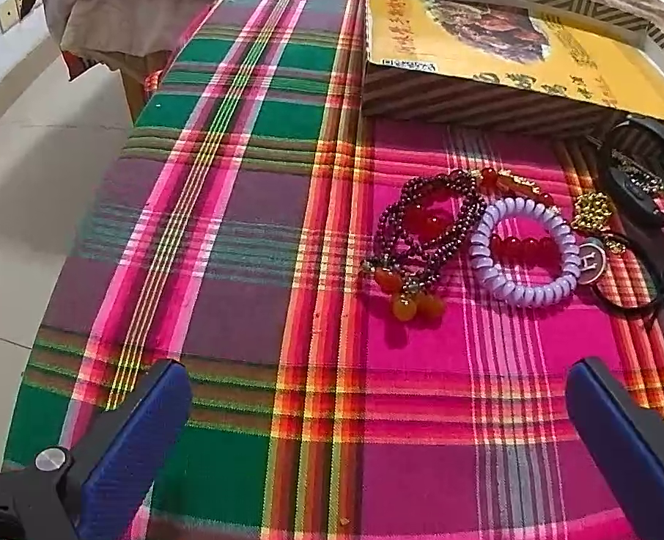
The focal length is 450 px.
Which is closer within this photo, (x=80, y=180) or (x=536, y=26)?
(x=536, y=26)

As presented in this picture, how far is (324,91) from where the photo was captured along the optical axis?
26.5cm

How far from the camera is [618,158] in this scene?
0.240 meters

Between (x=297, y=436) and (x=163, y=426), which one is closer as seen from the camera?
(x=163, y=426)

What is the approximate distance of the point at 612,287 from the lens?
18.8cm

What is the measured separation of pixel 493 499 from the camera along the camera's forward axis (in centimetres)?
13.3

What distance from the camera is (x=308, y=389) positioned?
15.6cm

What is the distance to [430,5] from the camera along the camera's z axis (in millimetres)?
357

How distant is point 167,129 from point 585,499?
267mm

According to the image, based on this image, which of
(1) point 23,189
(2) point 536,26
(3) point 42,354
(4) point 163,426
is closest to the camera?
(4) point 163,426

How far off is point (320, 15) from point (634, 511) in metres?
0.381

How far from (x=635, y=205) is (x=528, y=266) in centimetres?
9.1

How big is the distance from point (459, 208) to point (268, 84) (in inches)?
5.72

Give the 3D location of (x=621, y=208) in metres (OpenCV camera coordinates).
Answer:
(0.166, -0.033, 0.220)

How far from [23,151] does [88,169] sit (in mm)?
268

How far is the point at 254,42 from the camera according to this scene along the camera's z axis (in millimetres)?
300

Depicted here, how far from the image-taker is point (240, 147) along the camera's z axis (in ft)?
0.751

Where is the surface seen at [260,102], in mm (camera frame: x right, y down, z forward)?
(-44, -98, 254)

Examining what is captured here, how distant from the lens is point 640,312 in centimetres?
17.8

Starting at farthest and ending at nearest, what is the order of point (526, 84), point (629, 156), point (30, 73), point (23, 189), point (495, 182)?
1. point (30, 73)
2. point (23, 189)
3. point (526, 84)
4. point (629, 156)
5. point (495, 182)

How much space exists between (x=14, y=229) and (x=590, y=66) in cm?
107.8

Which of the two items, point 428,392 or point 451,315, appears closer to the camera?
point 428,392

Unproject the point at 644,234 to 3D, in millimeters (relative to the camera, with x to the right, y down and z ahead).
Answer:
(175, -17, 209)
